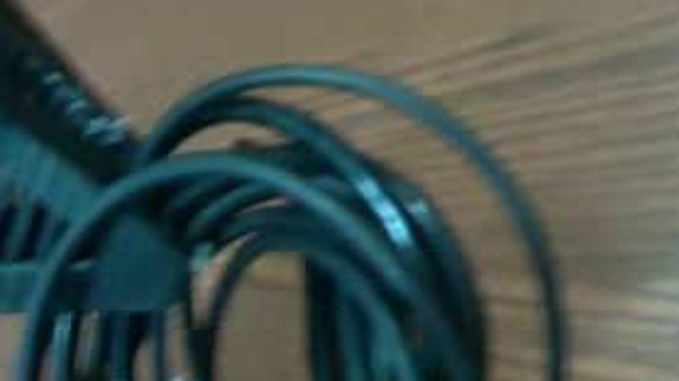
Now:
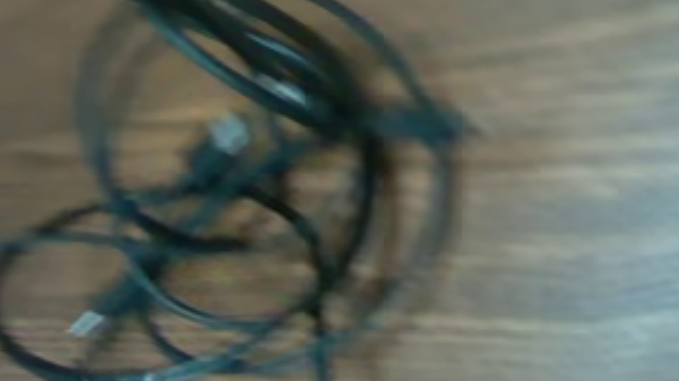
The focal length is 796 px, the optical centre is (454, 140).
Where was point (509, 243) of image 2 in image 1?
out of view
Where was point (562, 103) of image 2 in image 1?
out of view
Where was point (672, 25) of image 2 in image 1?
out of view
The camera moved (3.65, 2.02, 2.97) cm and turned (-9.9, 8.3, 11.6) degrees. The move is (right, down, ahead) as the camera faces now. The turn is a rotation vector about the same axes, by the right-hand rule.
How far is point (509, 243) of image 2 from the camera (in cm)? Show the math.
Same point in image 1: out of view, so can't triangulate
Depth by eye ≈ 24.6 cm
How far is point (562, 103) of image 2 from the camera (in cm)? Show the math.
Same point in image 1: out of view, so can't triangulate
Depth by eye ≈ 24.8 cm
